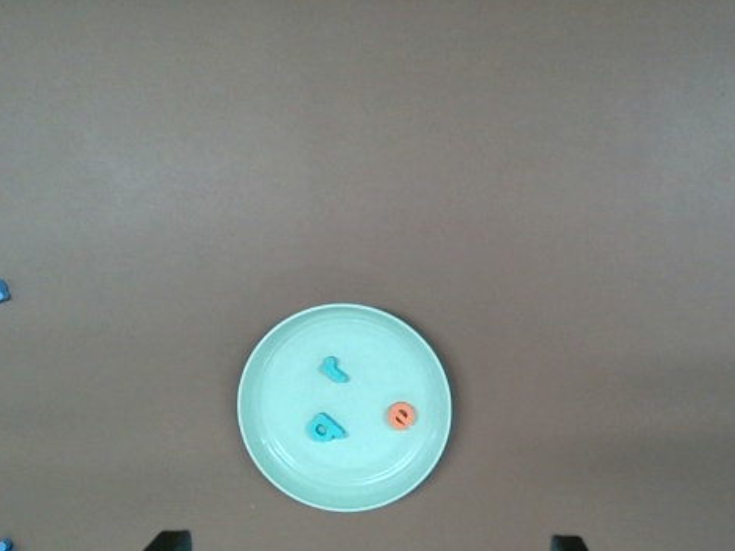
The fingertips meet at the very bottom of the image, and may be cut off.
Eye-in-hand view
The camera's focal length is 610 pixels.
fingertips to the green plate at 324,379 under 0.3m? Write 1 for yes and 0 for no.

0

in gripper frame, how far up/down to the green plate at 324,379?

down: 0.038m

